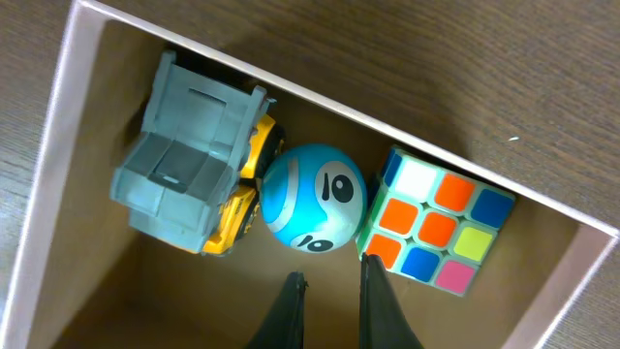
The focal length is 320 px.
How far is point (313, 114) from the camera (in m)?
0.20
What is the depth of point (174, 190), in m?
0.14
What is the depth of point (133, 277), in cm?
22.6
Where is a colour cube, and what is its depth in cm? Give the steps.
Position in the image: (440, 212)
Edges: (408, 276), (451, 171)
Apparent span = √((451 - 408)² + (276 - 171)²) = 113 px
Actual span ≈ 5.6 cm
Depth = focal length · actual span / apparent span = 320 · 5.6 / 113 = 15.9 cm
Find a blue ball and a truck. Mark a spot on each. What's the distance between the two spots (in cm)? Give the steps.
Blue ball: at (313, 189), depth ≈ 14.9 cm
Truck: at (207, 146), depth ≈ 14.5 cm
Offset across the image ≈ 5.3 cm
Depth offset = 14.9 - 14.5 = 0.4 cm
Total distance = √(offset across the image² + depth offset²) = √(5.3² + 0.4²) = 5.3 cm
